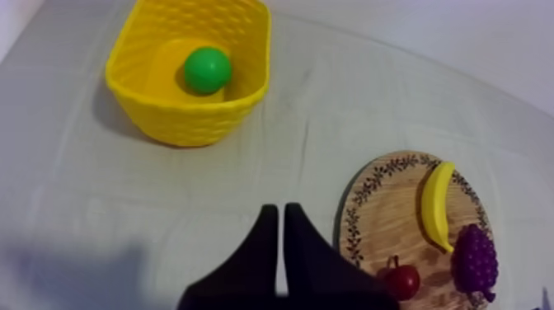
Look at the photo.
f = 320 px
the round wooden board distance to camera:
45 cm
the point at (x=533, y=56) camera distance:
63 cm
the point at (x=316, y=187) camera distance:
46 cm
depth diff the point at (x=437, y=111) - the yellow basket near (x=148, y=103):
29 cm
